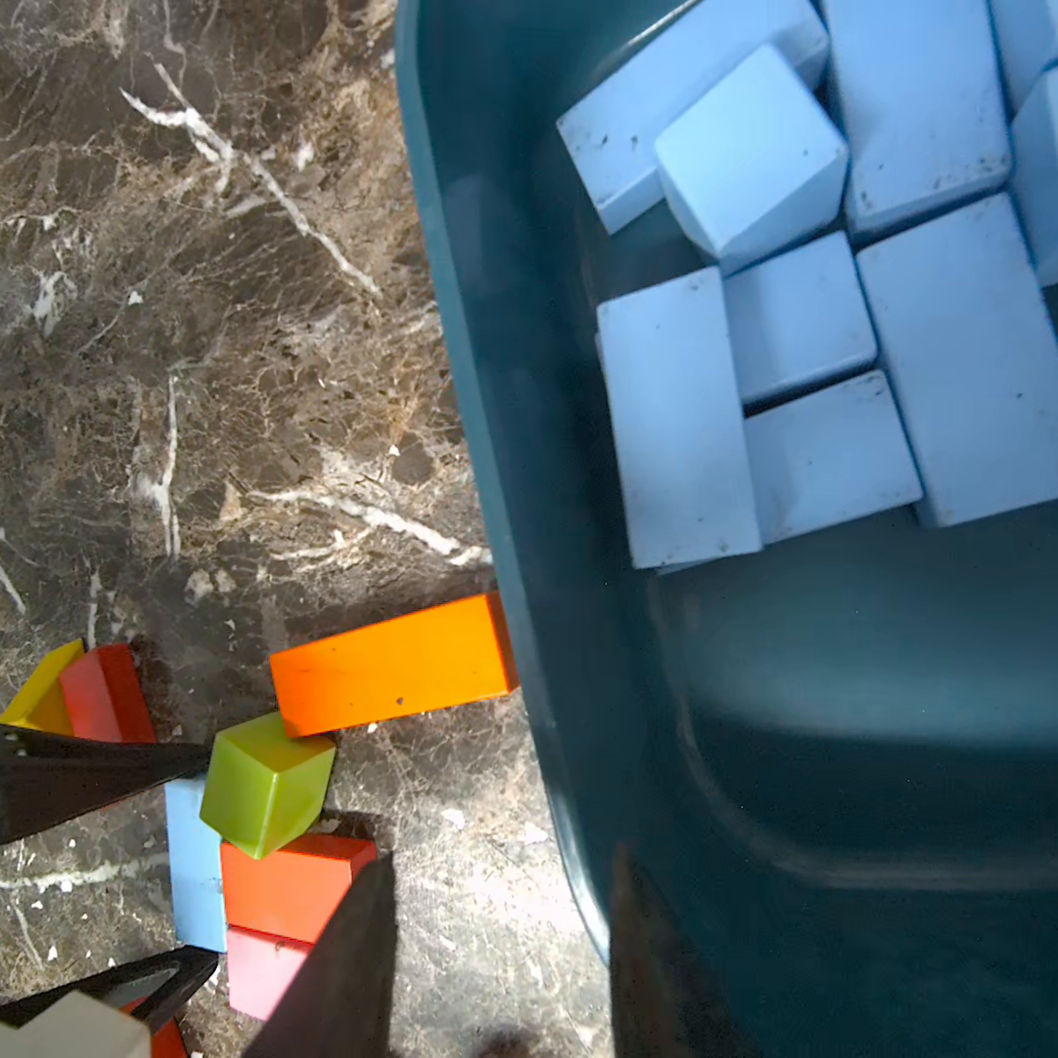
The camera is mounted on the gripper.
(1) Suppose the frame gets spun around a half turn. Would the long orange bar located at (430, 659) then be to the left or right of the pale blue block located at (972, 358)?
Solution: right
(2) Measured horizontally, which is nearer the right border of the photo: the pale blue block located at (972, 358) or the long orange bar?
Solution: the pale blue block
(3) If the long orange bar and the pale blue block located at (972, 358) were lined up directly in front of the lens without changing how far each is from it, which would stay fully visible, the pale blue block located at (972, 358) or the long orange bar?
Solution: the pale blue block
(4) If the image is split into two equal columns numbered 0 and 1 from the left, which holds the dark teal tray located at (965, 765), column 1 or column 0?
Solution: column 1
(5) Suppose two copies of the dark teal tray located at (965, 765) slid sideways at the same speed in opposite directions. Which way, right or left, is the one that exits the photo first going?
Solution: right
